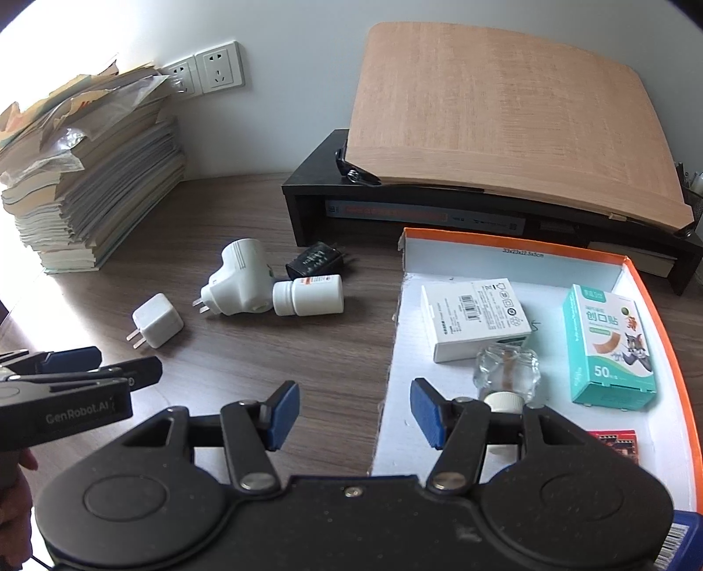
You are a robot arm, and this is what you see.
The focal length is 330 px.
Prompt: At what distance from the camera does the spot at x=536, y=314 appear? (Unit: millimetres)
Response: 255 millimetres

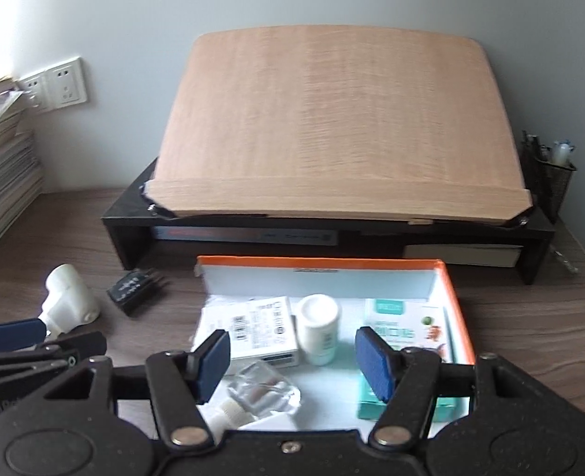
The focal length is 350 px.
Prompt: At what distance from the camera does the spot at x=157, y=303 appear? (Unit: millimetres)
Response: 341 millimetres

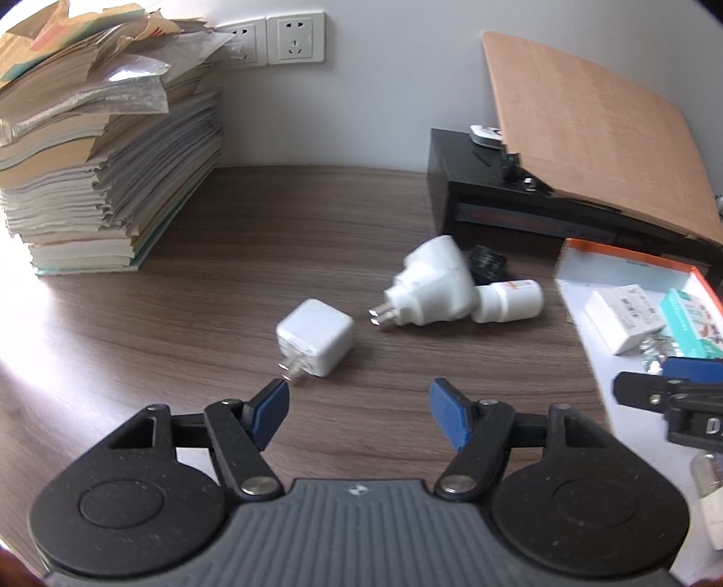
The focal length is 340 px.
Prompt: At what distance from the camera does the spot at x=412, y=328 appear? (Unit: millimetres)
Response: 258 millimetres

